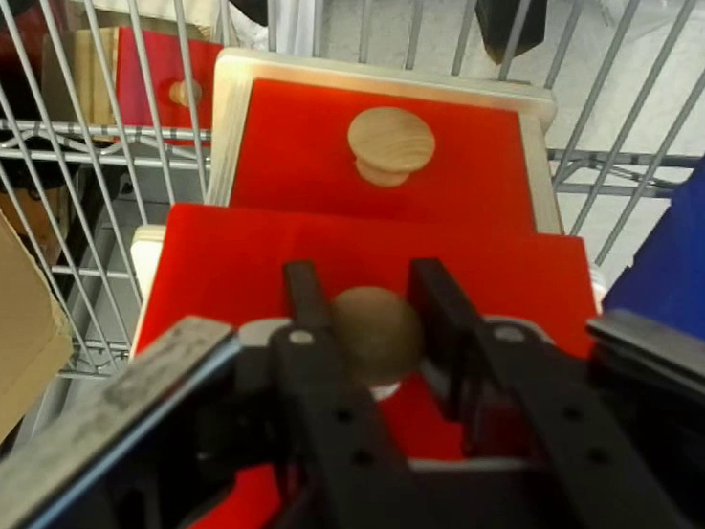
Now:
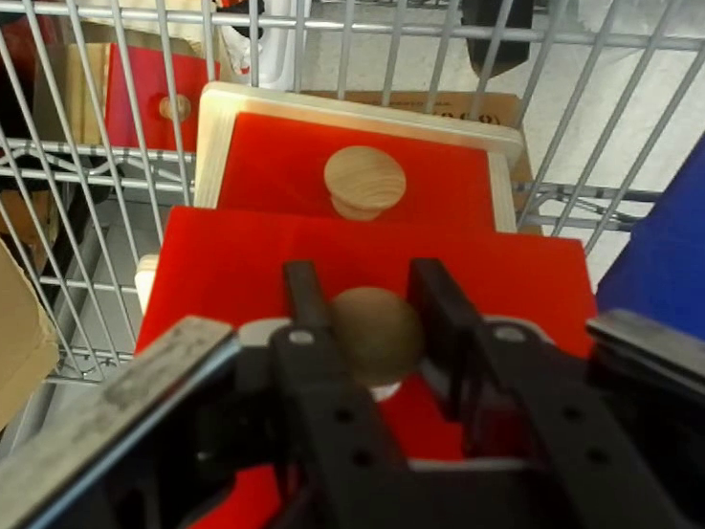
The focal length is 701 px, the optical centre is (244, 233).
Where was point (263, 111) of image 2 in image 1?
[281, 76]
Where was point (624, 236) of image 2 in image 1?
[663, 203]
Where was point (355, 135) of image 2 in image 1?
[379, 97]
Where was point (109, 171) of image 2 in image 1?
[121, 151]
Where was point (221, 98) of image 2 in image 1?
[237, 63]
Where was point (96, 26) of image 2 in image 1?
[106, 12]
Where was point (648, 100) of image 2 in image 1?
[670, 79]
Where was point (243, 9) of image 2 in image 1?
out of view
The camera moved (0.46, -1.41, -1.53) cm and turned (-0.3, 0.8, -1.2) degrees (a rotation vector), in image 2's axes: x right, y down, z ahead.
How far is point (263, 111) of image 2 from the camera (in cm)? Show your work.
Same point in image 1: (281, 76)
Lens distortion: small
Without the rotation = (281, 76) rotated by (0.3, -0.8, 1.2) degrees = (275, 73)
Shift in y = 73 - 111 = -38 px
Pixels from centre = 73 - 233 = -160 px
Depth = (focal length * move down - pixels from centre * move ahead) / shift = (701 * (-1.41) - (-160) * (-1.53)) / (-38) = (-988.41 - 244.8) / (-38) = -1233.21 / (-38) = 32.5 cm
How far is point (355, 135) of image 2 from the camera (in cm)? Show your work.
Same point in image 1: (379, 97)
Lens distortion: small
Without the rotation = (379, 97) rotated by (0.3, -0.8, 1.2) degrees = (372, 96)
Shift in y = 96 - 135 = -39 px
Pixels from centre = 96 - 233 = -137 px
Depth = (focal length * move down - pixels from centre * move ahead) / shift = (701 * (-1.41) - (-137) * (-1.53)) / (-39) = (-988.41 - 209.61) / (-39) = -1198.02 / (-39) = 30.7 cm
